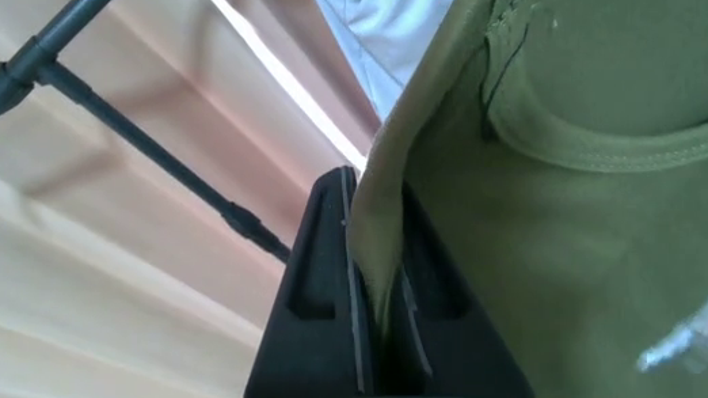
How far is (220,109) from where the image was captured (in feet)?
2.45

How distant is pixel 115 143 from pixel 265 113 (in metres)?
0.25

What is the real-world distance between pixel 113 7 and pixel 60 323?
23.18 inches

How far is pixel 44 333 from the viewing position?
81.3 cm

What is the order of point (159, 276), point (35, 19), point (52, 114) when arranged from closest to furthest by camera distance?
point (35, 19), point (52, 114), point (159, 276)

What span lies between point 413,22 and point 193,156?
1.303ft

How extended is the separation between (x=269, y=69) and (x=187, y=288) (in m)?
0.45

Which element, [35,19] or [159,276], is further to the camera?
[159,276]

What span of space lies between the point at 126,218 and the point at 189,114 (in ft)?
0.69

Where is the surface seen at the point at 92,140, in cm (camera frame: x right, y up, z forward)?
(-41.2, 9.2, 68.7)

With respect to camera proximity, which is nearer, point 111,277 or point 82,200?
point 82,200

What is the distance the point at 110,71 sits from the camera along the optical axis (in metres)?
0.61

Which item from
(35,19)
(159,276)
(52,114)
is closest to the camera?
(35,19)

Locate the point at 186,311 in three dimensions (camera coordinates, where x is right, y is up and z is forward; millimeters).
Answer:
(-369, -246, 966)

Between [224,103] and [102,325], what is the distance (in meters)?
0.52

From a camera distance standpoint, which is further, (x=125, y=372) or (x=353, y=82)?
(x=125, y=372)

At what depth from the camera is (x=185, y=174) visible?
0.54m

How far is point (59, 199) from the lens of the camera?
2.170 ft

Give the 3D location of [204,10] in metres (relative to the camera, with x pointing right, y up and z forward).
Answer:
(-0.205, 0.256, 0.605)

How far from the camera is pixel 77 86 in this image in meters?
0.45

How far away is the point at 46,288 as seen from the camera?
2.551 ft

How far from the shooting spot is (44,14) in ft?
1.79

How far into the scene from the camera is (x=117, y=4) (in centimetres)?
59.4
